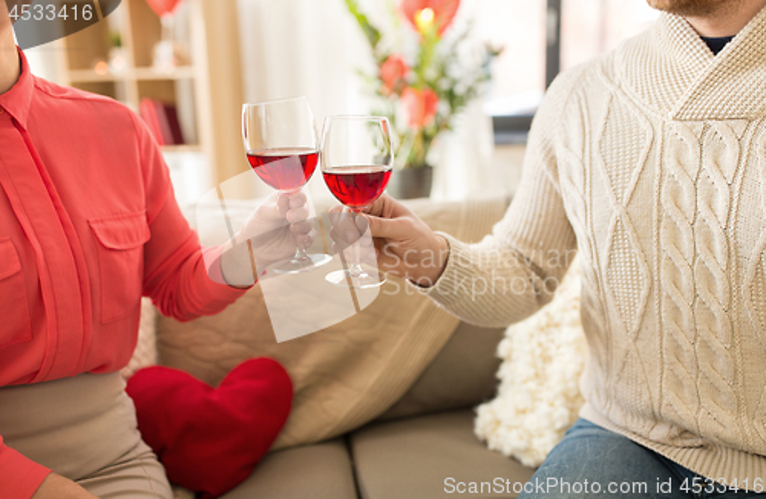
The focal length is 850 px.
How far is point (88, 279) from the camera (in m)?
0.938
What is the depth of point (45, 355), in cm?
91.4
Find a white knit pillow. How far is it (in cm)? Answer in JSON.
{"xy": [538, 380], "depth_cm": 124.6}
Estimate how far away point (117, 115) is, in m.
1.008
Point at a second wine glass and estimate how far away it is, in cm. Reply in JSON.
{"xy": [356, 178], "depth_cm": 84.6}
